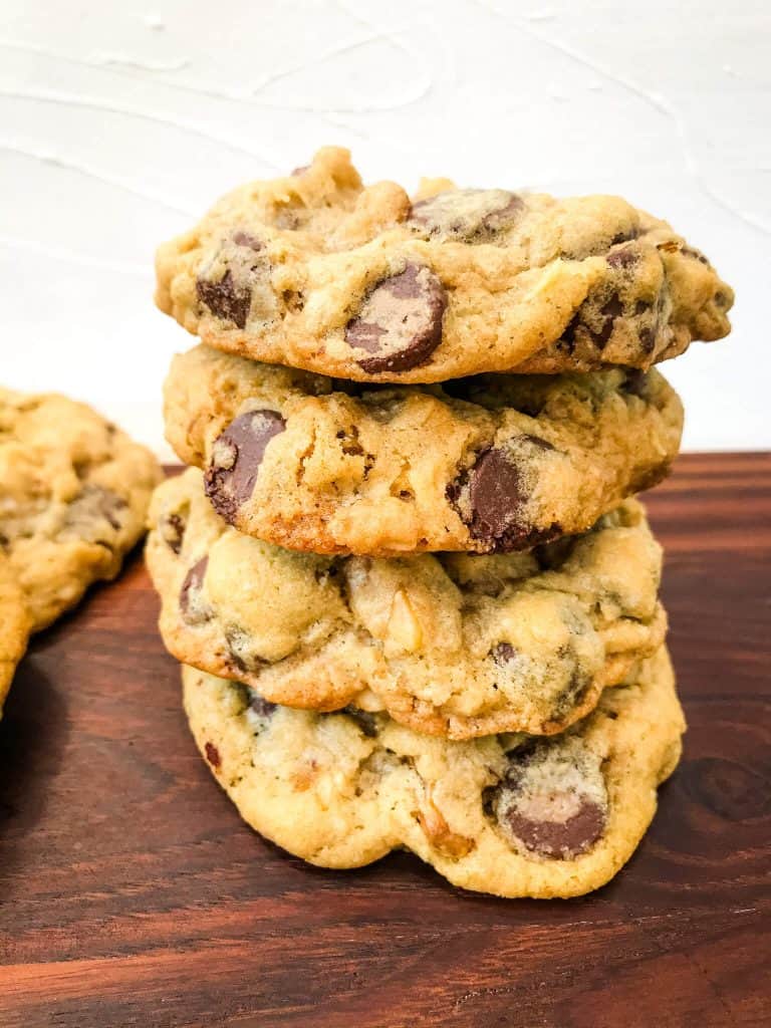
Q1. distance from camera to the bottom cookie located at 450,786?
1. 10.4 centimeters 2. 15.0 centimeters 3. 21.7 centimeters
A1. 3

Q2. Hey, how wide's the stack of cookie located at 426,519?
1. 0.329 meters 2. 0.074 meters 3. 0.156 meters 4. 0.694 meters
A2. 2

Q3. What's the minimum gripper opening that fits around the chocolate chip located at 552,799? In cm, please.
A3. 1.7 centimeters.

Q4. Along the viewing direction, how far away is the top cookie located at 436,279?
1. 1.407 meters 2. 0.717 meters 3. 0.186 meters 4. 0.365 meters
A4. 3

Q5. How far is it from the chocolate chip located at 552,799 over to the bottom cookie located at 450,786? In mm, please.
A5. 15 millimeters.

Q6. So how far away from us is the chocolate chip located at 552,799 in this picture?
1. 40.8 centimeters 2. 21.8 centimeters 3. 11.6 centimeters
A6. 2

